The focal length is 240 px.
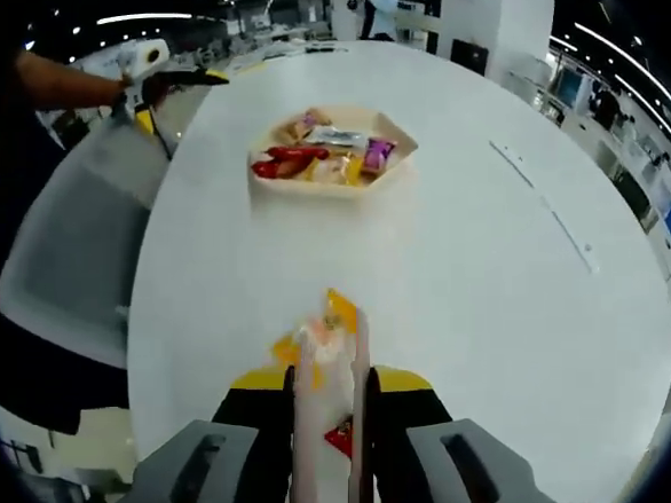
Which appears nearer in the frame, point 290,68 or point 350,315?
point 350,315

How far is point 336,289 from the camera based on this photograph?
0.203 m

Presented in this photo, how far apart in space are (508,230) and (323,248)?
0.220m

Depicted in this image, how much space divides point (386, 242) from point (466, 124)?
374 mm

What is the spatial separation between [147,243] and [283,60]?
3.345 ft

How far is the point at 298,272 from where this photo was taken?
21.4 cm

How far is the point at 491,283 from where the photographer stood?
0.653ft

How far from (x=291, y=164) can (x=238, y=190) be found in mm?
78

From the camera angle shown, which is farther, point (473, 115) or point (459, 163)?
point (473, 115)

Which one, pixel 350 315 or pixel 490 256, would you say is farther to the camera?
pixel 490 256

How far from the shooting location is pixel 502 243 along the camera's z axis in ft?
0.742

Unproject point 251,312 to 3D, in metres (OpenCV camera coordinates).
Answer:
(-0.071, 0.051, 0.193)

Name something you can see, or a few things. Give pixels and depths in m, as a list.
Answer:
- white table (487, 283): 0.200 m

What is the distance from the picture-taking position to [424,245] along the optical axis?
0.742 ft

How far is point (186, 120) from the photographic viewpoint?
0.438 metres

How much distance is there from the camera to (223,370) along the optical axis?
0.163m

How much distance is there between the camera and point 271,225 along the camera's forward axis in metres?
0.246

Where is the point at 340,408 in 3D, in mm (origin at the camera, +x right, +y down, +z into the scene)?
(4, 112, 148)
